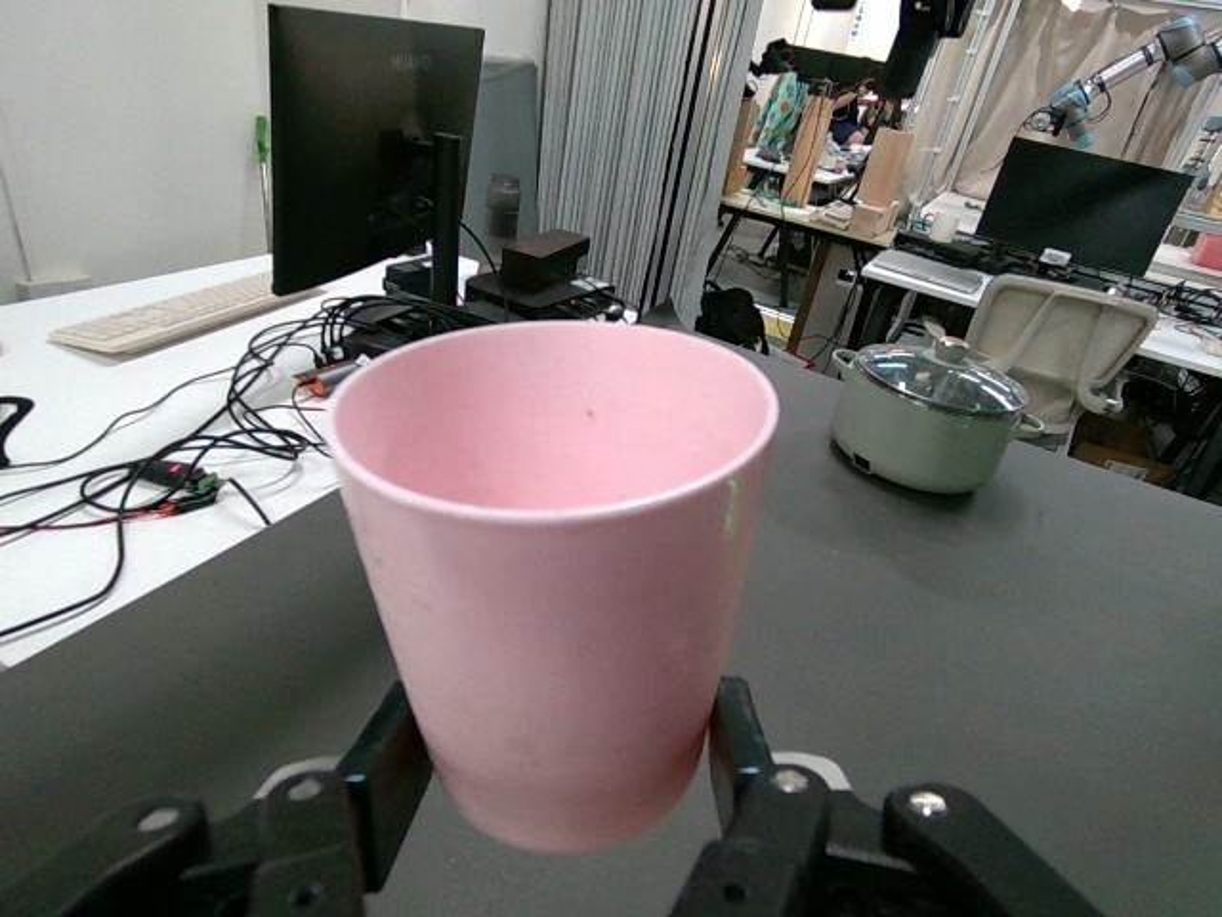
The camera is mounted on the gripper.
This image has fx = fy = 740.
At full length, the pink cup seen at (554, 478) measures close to 9.7cm.
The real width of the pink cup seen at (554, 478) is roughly 5.8cm.
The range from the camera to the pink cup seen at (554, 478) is 16.1cm.
